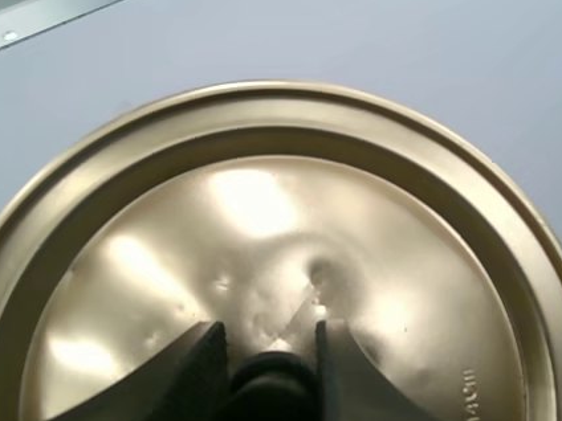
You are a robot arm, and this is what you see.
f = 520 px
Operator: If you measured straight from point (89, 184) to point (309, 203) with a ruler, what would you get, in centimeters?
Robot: 6.4
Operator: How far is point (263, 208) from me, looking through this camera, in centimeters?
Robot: 15.7
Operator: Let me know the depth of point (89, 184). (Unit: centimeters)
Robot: 15.6
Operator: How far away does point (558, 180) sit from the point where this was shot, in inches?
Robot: 16.0
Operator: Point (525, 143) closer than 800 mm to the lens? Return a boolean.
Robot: true
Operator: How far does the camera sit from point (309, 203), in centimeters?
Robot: 15.7
